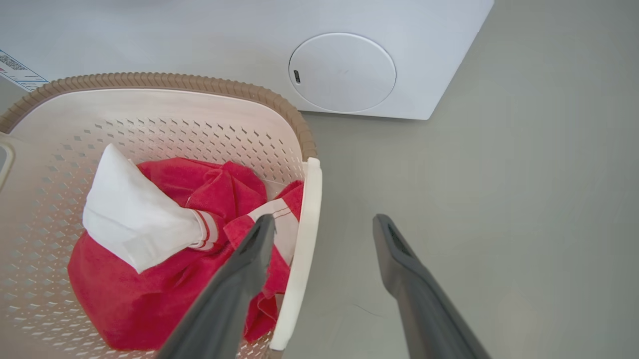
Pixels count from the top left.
Prompt: What's the range from the camera to the spot at pixel (x=237, y=185) in millimeters? Use a full sentence.
Response: From where the picture was taken, the spot at pixel (x=237, y=185) is about 248 mm away.

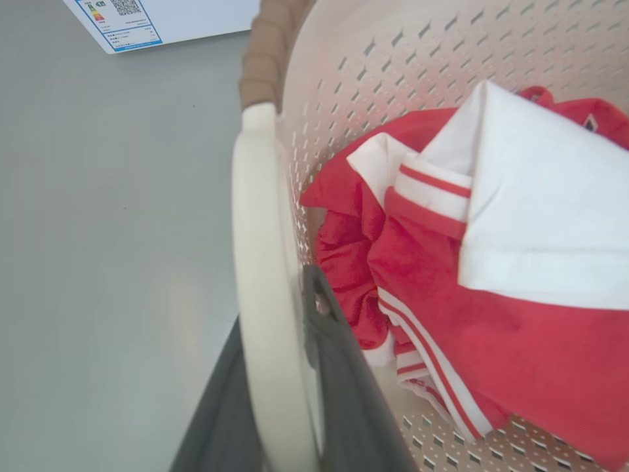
Prompt: What's the range from the camera to the spot at pixel (x=551, y=73) in millimeters? Use a full sentence.
Response: From where the picture was taken, the spot at pixel (x=551, y=73) is about 179 mm away.

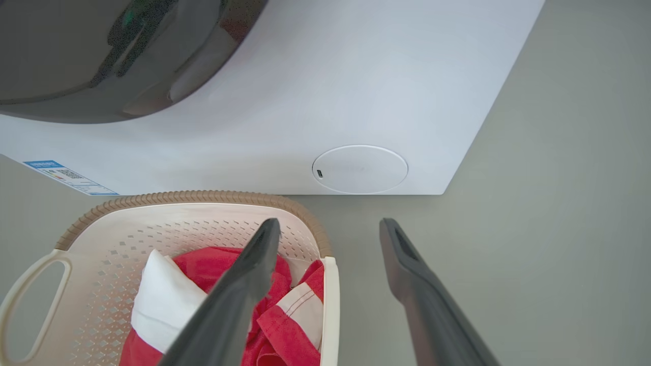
Prompt: What's the range from the camera to the spot at pixel (x=307, y=348) in millimeters? Use a full sentence.
Response: From where the picture was taken, the spot at pixel (x=307, y=348) is about 232 mm away.

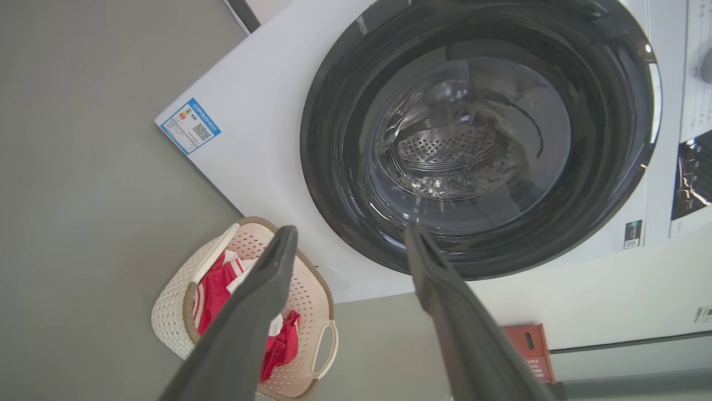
Prompt: What's the range from the camera to the spot at pixel (x=596, y=164) in millimeters? Use a full sentence.
Response: From where the picture was taken, the spot at pixel (x=596, y=164) is about 381 mm away.

